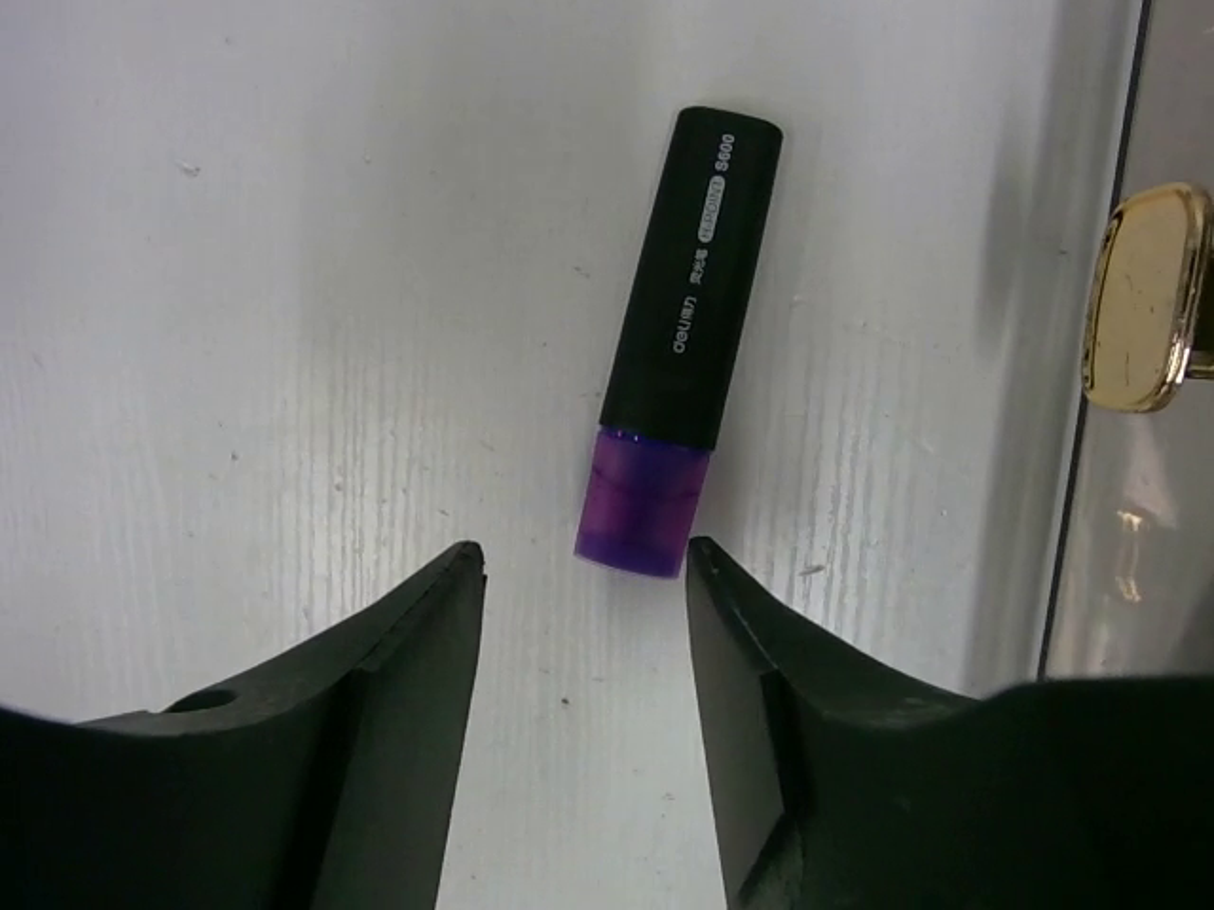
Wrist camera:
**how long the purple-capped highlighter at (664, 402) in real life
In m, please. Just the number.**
0.105

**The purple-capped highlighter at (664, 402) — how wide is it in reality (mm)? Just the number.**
26

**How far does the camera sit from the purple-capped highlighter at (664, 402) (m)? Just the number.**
0.169

